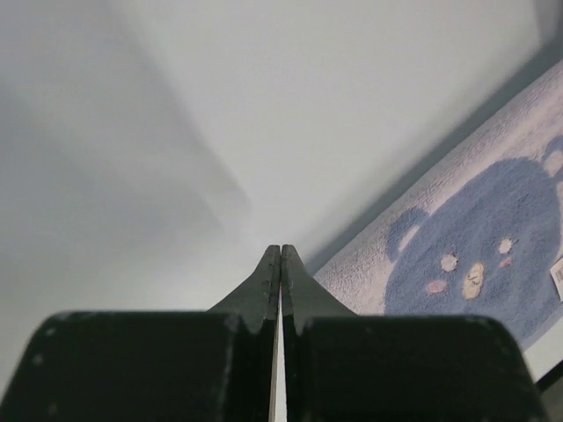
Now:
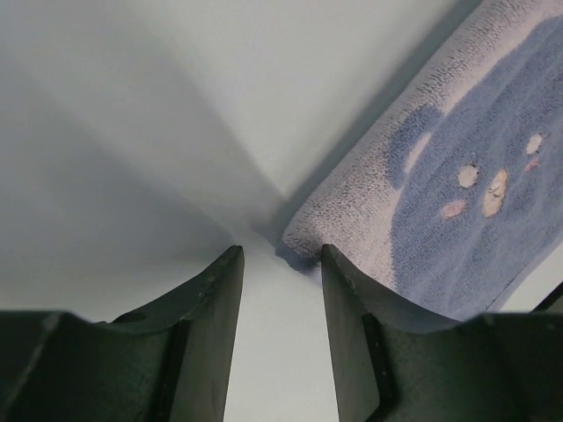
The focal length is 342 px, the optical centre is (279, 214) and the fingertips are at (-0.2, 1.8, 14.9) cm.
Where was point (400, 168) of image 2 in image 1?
[396, 247]
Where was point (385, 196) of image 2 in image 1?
[384, 266]
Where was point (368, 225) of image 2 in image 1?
[369, 286]
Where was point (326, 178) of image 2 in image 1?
[343, 248]
